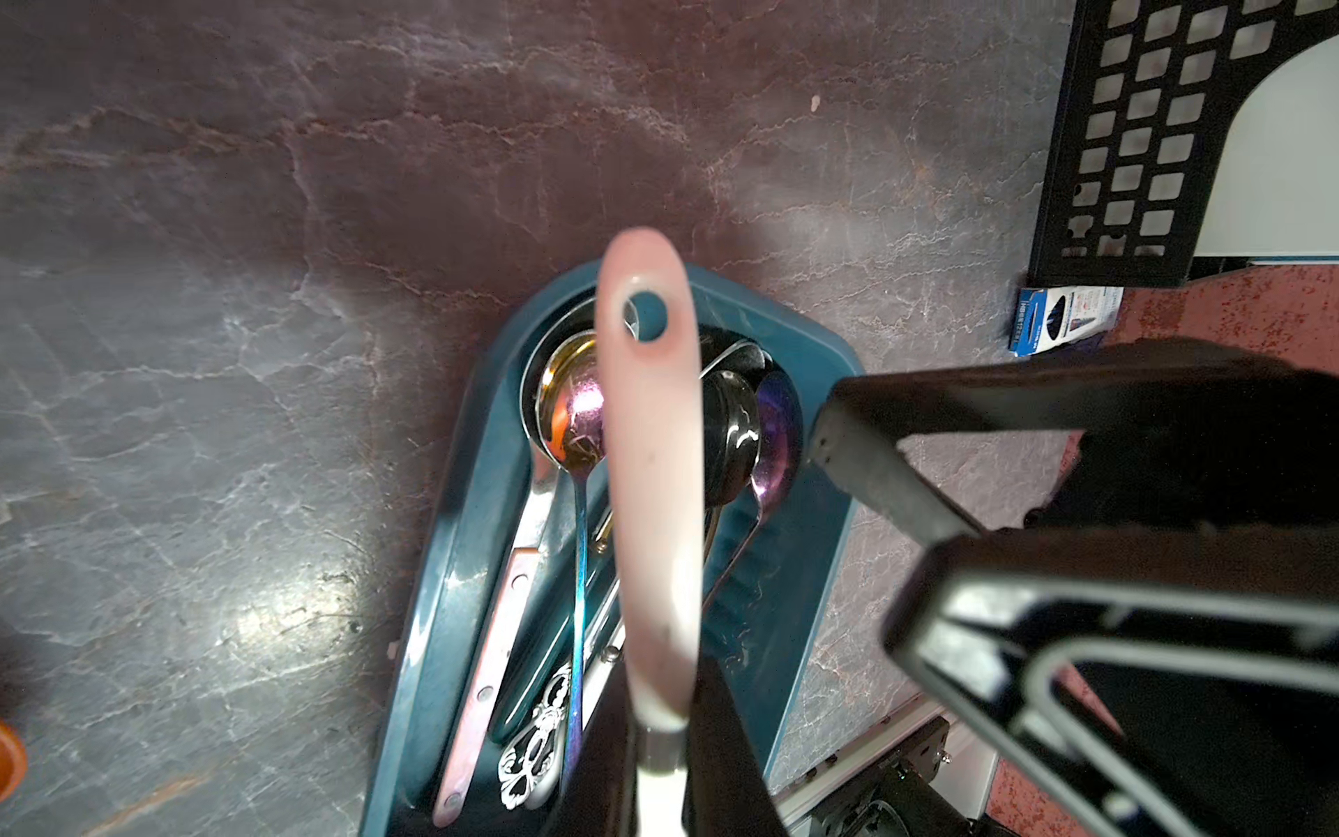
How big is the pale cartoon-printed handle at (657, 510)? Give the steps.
Physical size ≈ 7.4 cm
Opposite edges: (641, 228), (671, 733)
Apparent size = √((671 - 641)² + (733 - 228)²) = 506 px
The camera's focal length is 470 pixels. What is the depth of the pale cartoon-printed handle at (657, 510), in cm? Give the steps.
Distance from the camera = focal length · physical size / apparent size = 470 · 7.4 / 506 = 6.9 cm
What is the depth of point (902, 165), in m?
0.267
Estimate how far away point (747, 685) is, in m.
0.221
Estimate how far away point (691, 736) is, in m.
0.074
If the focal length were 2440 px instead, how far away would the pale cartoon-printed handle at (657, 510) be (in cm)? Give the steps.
Distance from the camera = focal length · physical size / apparent size = 2440 · 7.4 / 506 = 35.7 cm
